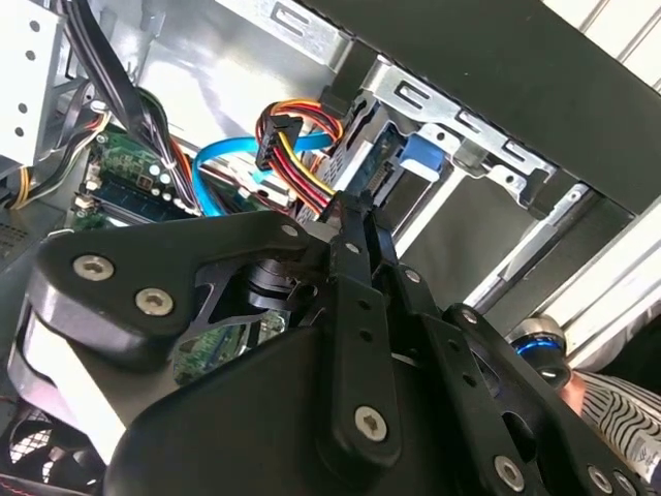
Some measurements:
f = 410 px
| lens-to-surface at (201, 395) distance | 0.062 m. |
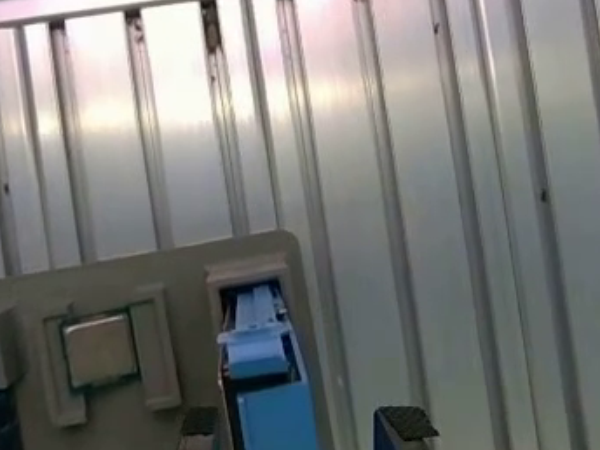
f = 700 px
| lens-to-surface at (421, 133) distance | 0.366 m. |
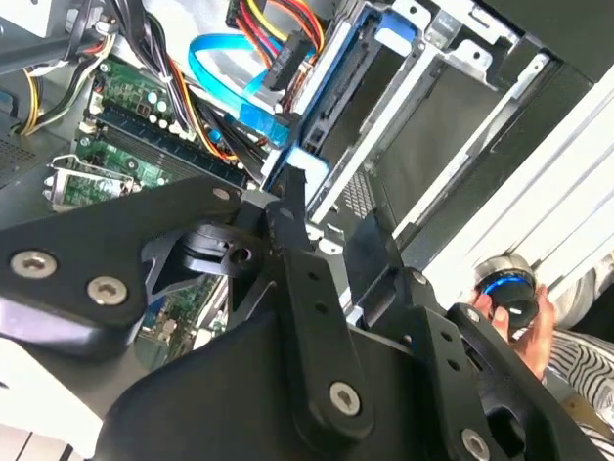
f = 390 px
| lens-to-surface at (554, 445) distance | 0.078 m. |
